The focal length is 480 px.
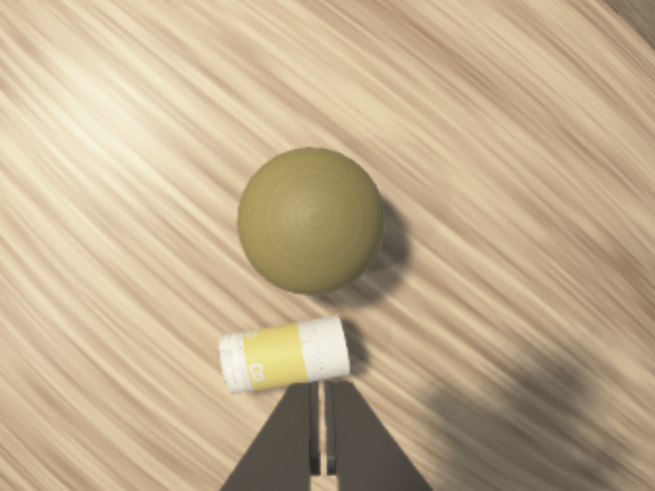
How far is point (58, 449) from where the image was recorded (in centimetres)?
20.2

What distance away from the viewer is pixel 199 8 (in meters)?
0.208

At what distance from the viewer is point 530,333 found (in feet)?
0.721

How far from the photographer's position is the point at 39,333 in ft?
0.663

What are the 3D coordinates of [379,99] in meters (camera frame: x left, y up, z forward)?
(-0.025, 0.067, 0.214)

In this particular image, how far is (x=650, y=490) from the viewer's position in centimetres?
22.7

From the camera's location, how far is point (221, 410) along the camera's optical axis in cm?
20.9

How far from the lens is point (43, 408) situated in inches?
7.95

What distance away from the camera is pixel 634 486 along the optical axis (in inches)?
8.90

